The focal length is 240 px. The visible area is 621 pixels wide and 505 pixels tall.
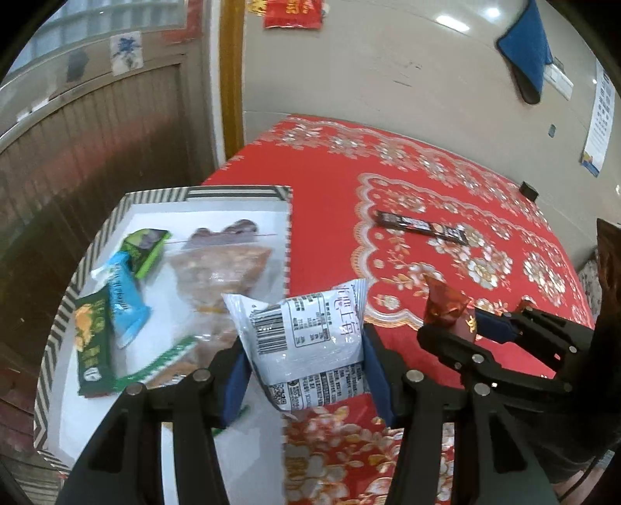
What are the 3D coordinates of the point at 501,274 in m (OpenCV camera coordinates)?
(0.281, 0.010, 0.259)

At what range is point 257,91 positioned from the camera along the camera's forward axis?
56.8cm

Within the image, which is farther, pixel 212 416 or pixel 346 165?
pixel 346 165

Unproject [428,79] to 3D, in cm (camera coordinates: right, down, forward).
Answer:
(33.3, -51.3, 43.4)

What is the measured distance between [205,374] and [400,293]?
0.653 feet

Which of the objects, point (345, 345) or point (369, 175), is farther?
point (369, 175)

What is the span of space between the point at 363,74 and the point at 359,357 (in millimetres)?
692

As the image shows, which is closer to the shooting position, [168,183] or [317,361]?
[317,361]

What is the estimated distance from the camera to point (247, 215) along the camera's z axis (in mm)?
273

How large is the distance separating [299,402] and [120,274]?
190 millimetres

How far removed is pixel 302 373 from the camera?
0.09 metres

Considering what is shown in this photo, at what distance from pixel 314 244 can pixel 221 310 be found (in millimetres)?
137

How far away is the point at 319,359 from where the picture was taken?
0.10 metres

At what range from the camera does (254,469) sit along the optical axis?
117mm

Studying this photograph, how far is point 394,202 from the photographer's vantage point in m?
0.33

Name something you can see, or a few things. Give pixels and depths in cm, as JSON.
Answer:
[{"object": "white packet", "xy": [307, 346], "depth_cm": 9.7}, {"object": "striped box", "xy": [288, 233], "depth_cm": 21.0}]

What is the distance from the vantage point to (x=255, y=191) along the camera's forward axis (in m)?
0.26

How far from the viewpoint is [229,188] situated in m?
0.26
